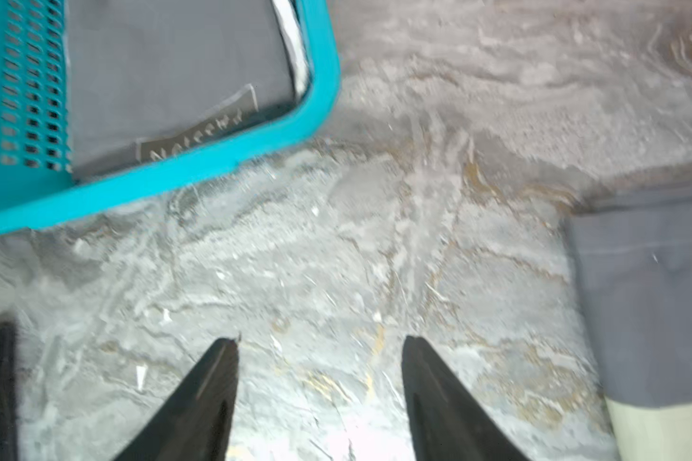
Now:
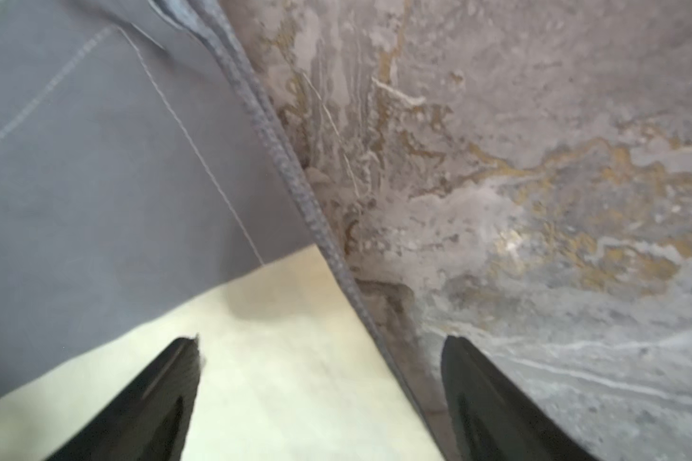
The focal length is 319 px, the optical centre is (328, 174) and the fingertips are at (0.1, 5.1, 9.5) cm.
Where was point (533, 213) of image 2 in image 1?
[494, 369]
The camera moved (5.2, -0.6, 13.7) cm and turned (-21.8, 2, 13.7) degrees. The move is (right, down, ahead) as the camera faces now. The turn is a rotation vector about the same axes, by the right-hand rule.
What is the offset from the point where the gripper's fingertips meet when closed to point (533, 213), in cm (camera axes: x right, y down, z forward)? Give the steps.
Same point in image 1: (494, 369)
Lens distortion: small
Corrected for the turn = (494, 369) rotated by (21.8, -2, -13.7) degrees = (485, 192)
Parallax in x = 485 - 533 = -48 px
Pixels from centre = 485 - 328 = 157 px
Depth = (focal length × move right - pixels from centre × move ahead) / parallax = (319 × 5.2 - 157 × 13.7) / (-48) = (1658.8 - 2150.9) / (-48) = -492.1 / (-48) = 10.3 cm
Right of the camera = (x - centre x) × depth / focal length = (533 - 328) × 10.3 / 319 = 6.6 cm
Down from the camera = (y - centre y) × depth / focal length = (213 - 174) × 10.3 / 319 = 1.3 cm
From the fingertips = (right, down, depth) - fingertips = (6.6, 1.3, 10.3) - (0.1, 5.1, 9.5) = (6.5, -3.8, 0.8) cm
Would closing now pinch that exact spot? no
